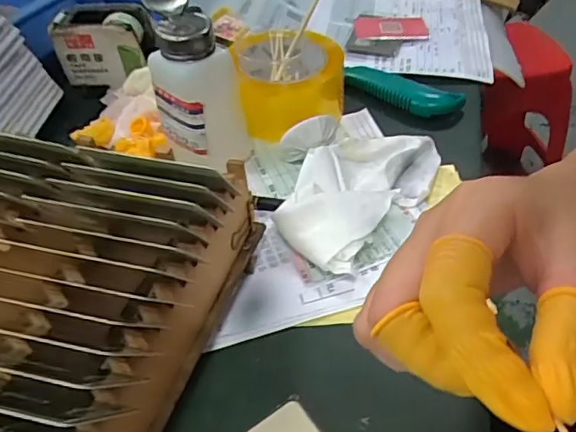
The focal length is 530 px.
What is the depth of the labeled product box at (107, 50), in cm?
51.0
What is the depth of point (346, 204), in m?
0.409
